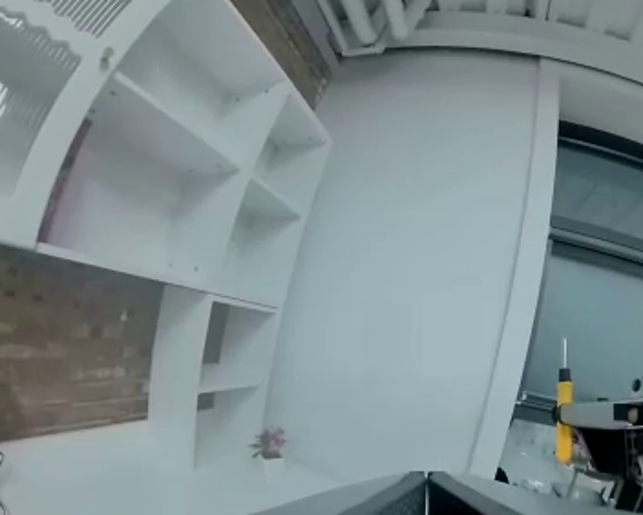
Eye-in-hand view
Which is nearer to us in this shot, the surface at column 598, row 128 or the surface at column 611, row 305?
=> surface at column 611, row 305
Which of the surface at column 585, row 117 and the surface at column 344, row 477 is the camera farther from?
=> surface at column 585, row 117
Depth ordering question: the surface at column 194, row 490 in front of the surface at column 525, row 322 relative to the camera? Reply YES or NO.
=> YES
If I'm looking through this camera, how far away is the surface at column 408, row 121 in centimeters? Leave out the unit.
=> 123.5
